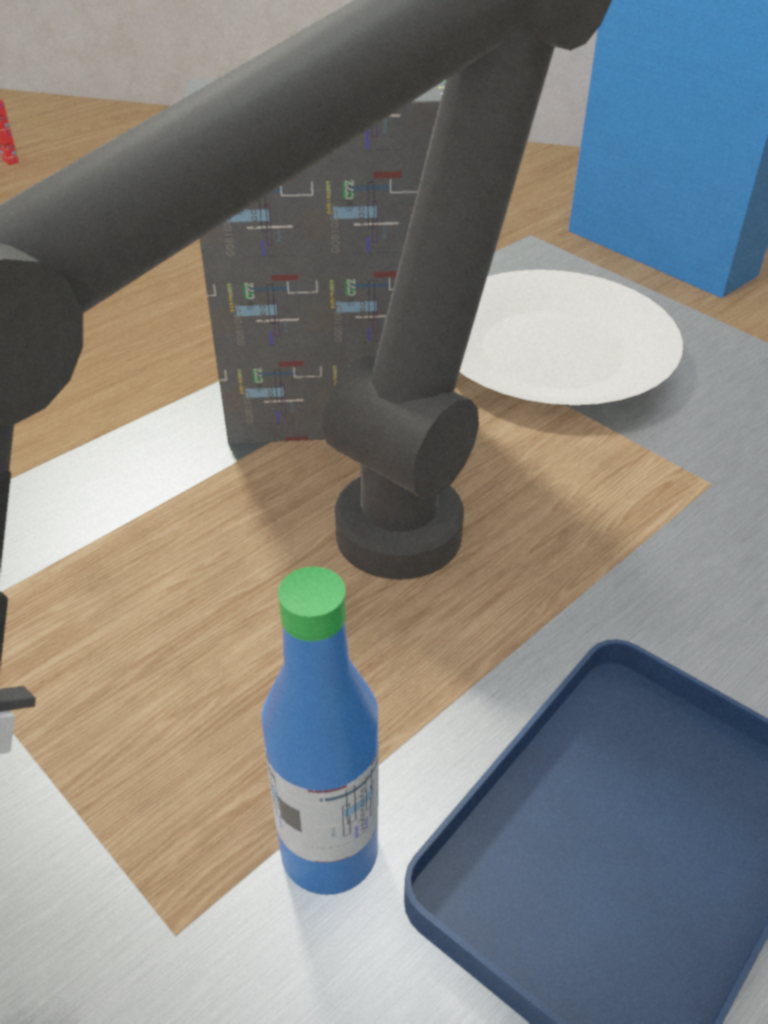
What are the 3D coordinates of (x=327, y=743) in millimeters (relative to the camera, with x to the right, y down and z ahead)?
(-27, 112, 459)

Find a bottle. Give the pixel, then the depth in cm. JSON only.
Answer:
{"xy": [321, 742], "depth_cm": 45.8}

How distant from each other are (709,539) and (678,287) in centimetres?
211.7

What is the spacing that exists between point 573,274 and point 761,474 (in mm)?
337

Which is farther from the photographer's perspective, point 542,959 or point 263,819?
point 263,819

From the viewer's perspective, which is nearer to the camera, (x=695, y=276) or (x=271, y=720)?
(x=271, y=720)

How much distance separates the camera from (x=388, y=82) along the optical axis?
505 millimetres

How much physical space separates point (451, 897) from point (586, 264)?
2.602 ft

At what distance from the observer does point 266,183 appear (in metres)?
0.487

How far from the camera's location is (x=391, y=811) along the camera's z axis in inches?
23.51

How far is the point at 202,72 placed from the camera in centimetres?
361.7

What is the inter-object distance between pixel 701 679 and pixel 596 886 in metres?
0.184

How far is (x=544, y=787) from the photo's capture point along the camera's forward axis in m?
0.607

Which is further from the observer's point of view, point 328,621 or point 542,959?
point 542,959

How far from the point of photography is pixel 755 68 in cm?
229.4

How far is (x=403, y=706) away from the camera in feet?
2.151

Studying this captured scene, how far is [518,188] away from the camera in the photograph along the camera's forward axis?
318.8 cm

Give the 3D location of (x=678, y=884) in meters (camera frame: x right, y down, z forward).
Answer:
(0.174, 0.220, 0.560)
